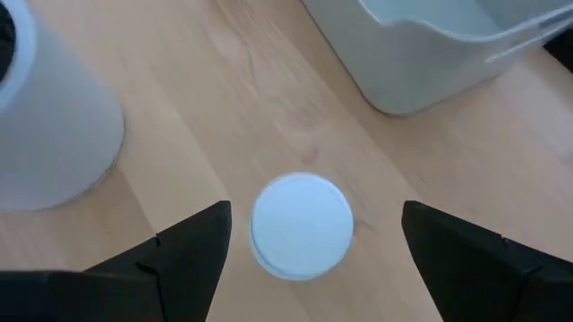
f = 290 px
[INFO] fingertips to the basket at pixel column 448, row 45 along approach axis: 40 millimetres
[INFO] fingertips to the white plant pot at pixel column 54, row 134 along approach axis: 30 millimetres
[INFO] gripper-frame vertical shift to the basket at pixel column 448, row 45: 59 millimetres up
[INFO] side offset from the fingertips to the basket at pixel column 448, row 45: 60 millimetres right
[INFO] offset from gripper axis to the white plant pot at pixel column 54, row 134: 117 millimetres left, 21 millimetres up
